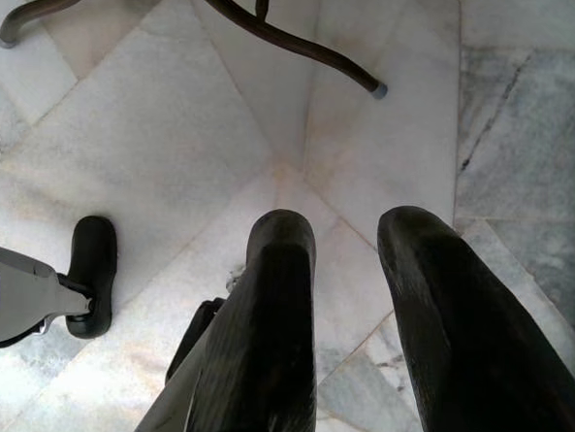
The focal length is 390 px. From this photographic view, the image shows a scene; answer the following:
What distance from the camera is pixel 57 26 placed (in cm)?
64.5

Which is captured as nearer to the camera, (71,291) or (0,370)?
(71,291)

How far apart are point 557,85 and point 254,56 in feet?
1.722

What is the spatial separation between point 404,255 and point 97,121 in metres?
0.679

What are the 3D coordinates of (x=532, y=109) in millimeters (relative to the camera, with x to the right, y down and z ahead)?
(424, -184, 668)

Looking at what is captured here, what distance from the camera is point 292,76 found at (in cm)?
65.6

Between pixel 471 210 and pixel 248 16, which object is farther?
pixel 471 210

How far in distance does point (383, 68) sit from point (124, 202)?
49.1 cm

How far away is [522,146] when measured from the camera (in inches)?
26.26

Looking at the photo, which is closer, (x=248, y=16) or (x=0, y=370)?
(x=248, y=16)

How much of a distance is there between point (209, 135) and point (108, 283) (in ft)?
0.949

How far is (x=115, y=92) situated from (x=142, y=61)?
0.223ft

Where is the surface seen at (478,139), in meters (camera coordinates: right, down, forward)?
(0.327, -0.131, 0.665)

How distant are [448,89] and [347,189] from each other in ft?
0.807

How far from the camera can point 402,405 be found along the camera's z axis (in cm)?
65.1

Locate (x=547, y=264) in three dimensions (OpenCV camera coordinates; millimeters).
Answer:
(444, 83, 663)

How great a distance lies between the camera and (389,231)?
0.314 ft

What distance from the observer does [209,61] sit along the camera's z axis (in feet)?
2.137

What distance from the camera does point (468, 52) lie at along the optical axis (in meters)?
0.666

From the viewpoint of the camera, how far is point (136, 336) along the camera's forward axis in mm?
642

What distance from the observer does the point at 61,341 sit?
641 millimetres
